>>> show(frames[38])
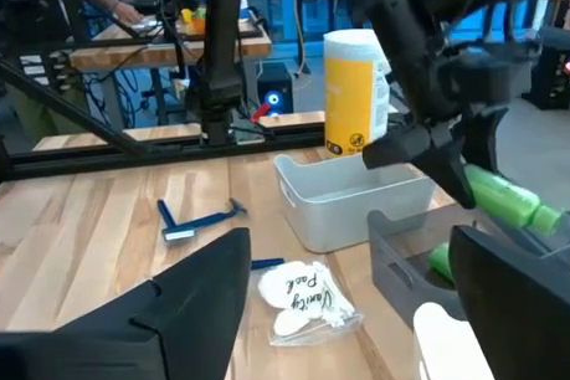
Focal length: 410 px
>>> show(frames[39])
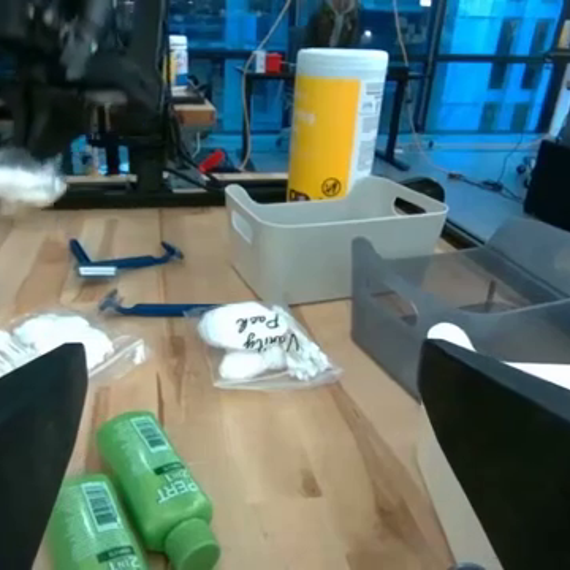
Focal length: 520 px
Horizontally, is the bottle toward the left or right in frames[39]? left
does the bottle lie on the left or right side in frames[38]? right
